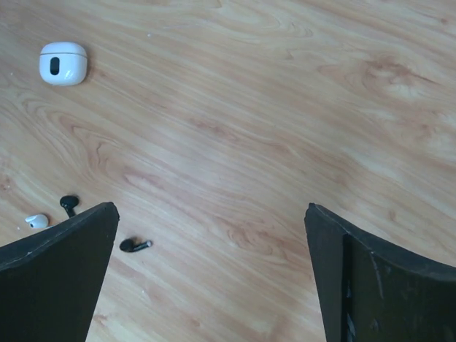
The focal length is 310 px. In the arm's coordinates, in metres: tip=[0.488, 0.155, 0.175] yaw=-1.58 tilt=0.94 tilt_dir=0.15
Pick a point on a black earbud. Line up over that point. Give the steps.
Black earbud: pixel (128, 246)
Where the gripper would land: (250, 200)
Gap right in the picture ≈ -0.127 m
Gap up in the picture ≈ -0.049 m
Picture right, in the arm's axes = (cos(yaw), sin(yaw)) = (cos(-1.58), sin(-1.58)) = (-0.009, -1.000)
Picture up, in the arm's axes = (-sin(yaw), cos(yaw)) = (1.000, -0.009)
Move = gap right × picture right + gap up × picture up = -0.127 × (-0.009, -1.000) + (-0.049) × (1.000, -0.009) = (-0.048, 0.127) m
Goal = tip + move = (0.488, 0.155) + (-0.048, 0.127) = (0.440, 0.282) m
Length of the move = √((-0.048)² + 0.127²) = 0.136 m
Already lined up (within 0.02 m)? 0.136 ≥ 0.02, so no
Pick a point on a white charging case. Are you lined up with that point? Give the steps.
White charging case: pixel (62, 55)
Where the gripper would land: (250, 200)
Gap right in the picture ≈ -0.193 m
Gap up in the picture ≈ 0.151 m
Picture right, in the arm's axes = (cos(yaw), sin(yaw)) = (cos(-1.58), sin(-1.58)) = (-0.009, -1.000)
Picture up, in the arm's axes = (-sin(yaw), cos(yaw)) = (1.000, -0.009)
Move = gap right × picture right + gap up × picture up = -0.193 × (-0.009, -1.000) + 0.151 × (1.000, -0.009) = (0.153, 0.192) m
Goal = tip + move = (0.488, 0.155) + (0.153, 0.192) = (0.641, 0.347) m
Length of the move = √(0.153² + 0.192²) = 0.246 m
Lined up (within 0.02 m)? 0.246 ≥ 0.02, so no
